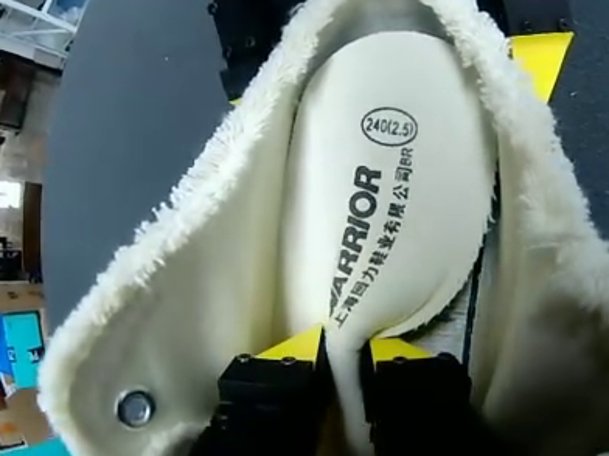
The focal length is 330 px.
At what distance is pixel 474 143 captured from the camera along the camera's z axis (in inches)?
3.06

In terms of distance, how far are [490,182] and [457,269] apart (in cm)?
2.5

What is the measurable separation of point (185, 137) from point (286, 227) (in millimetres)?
102

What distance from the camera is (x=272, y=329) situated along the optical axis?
0.344ft

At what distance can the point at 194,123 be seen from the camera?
0.164 metres

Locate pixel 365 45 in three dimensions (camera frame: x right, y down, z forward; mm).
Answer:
(17, -54, 85)

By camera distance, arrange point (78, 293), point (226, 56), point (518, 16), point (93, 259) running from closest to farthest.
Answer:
point (518, 16)
point (226, 56)
point (93, 259)
point (78, 293)

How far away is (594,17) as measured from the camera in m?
0.071

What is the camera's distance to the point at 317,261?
9.9cm

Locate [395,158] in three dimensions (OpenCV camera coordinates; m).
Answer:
(0.025, -0.019, 0.088)

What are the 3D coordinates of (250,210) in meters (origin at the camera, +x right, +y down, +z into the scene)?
(-0.014, -0.004, 0.084)

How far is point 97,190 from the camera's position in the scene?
22.2 cm

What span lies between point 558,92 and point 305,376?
0.124m

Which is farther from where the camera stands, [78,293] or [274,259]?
[78,293]

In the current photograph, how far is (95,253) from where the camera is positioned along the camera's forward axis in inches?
8.73

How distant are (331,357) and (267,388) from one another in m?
0.032

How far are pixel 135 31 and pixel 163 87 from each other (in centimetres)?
9.7

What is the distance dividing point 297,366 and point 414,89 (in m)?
0.082

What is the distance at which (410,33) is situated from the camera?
0.261ft

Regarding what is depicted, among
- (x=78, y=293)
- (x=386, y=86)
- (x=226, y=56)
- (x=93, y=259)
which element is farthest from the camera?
(x=78, y=293)

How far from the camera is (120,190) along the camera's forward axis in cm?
20.1

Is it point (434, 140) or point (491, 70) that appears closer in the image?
point (491, 70)

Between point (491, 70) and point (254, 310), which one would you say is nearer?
point (491, 70)
